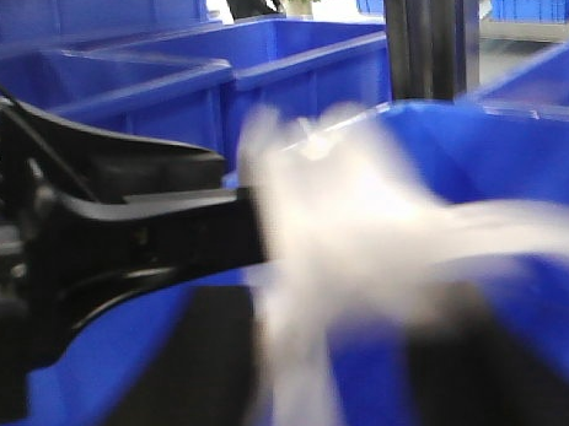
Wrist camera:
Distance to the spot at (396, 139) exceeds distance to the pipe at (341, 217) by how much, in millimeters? Approximately 362 mm
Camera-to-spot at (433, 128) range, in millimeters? Approximately 503 mm
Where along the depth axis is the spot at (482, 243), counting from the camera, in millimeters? Approximately 159 mm
